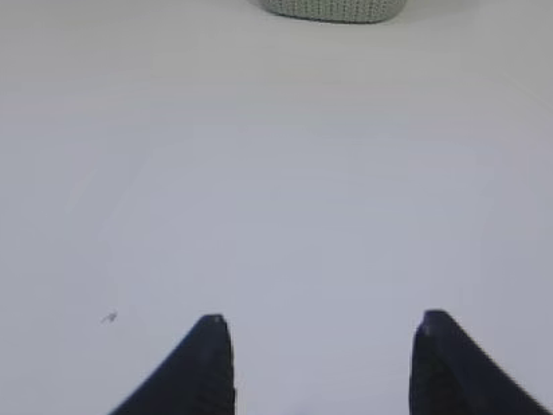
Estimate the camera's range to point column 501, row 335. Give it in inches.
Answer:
The camera is 14.1 inches from point column 501, row 335.
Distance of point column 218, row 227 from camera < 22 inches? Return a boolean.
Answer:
true
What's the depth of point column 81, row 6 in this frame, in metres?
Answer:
It's roughly 0.545 metres from the lens.
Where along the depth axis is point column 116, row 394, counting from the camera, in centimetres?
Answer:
Around 34.7 centimetres.
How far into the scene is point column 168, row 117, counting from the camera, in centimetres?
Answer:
It's about 46.6 centimetres away.
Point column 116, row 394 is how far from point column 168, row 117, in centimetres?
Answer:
roughly 19.8 centimetres
